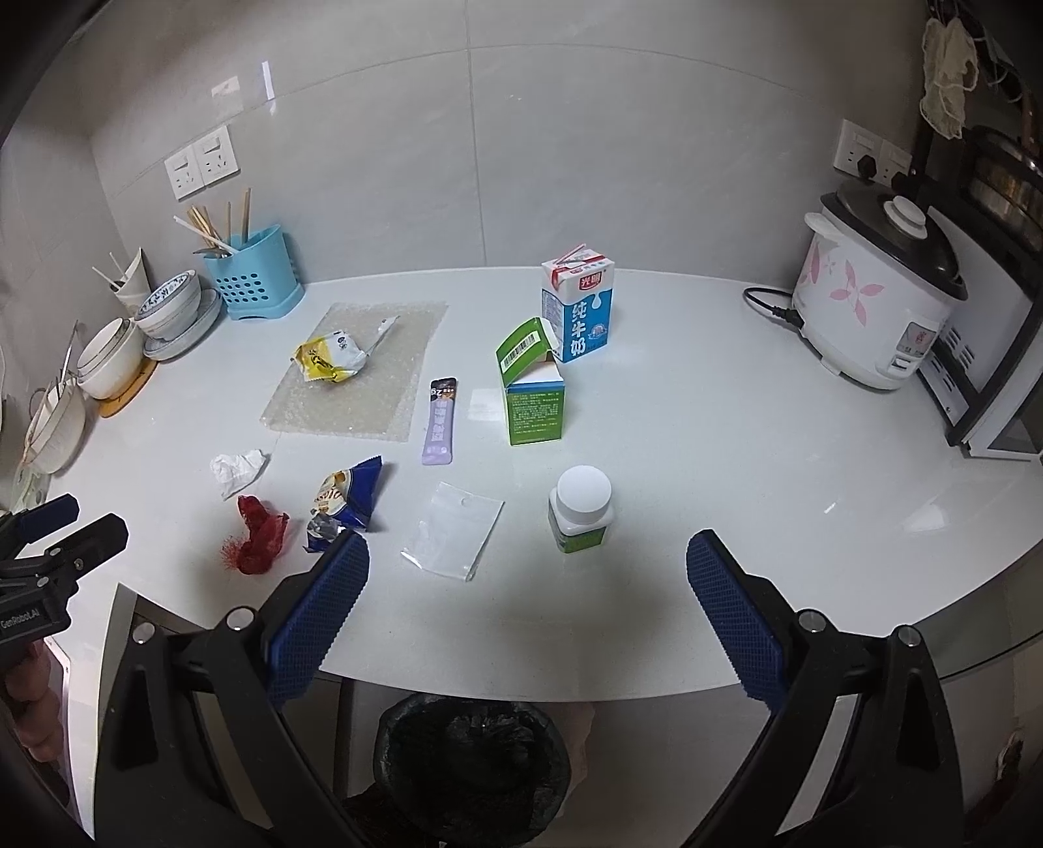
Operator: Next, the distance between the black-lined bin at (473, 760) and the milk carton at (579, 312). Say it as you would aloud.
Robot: thirty-two inches
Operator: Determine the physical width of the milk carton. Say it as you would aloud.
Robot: three inches
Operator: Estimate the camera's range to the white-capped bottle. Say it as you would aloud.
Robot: ten inches
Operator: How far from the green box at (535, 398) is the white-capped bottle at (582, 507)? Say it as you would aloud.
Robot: four inches
